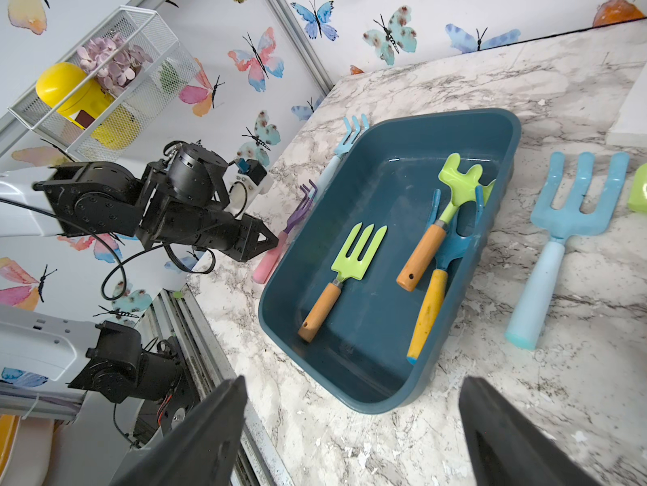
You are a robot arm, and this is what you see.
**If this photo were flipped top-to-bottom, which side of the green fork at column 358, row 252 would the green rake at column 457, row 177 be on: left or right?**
right

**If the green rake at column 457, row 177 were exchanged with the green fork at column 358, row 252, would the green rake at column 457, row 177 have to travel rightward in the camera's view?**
no

